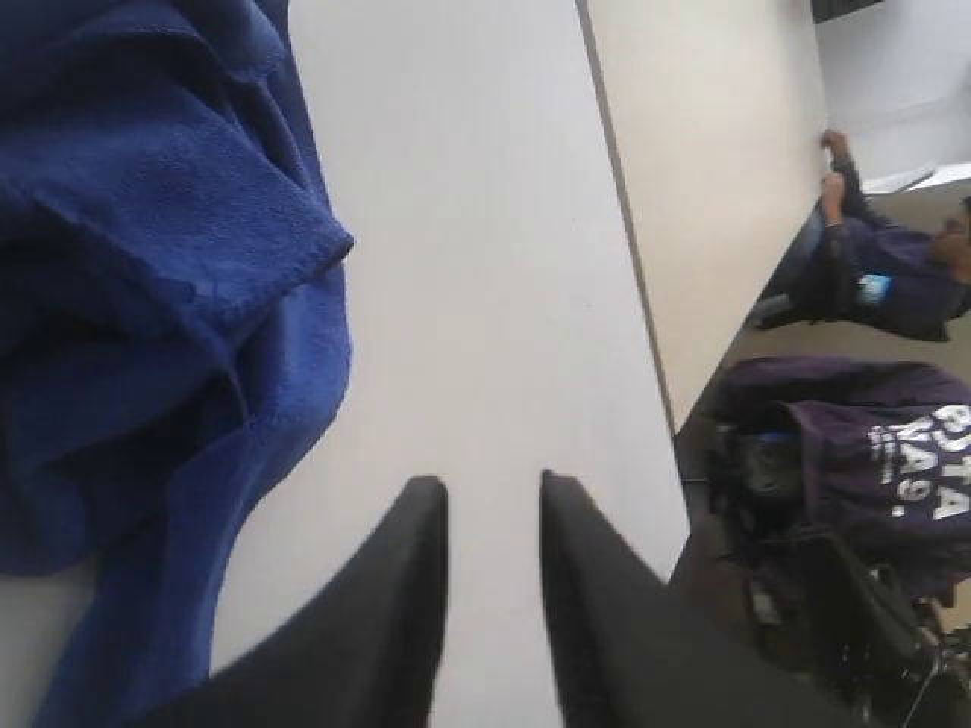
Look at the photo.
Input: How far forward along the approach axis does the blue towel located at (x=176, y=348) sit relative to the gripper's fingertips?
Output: The approach depth from the fingertips to the blue towel located at (x=176, y=348) is about 9 centimetres.
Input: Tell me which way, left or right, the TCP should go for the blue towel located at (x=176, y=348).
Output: To reach the blue towel located at (x=176, y=348), the hand has to go left.
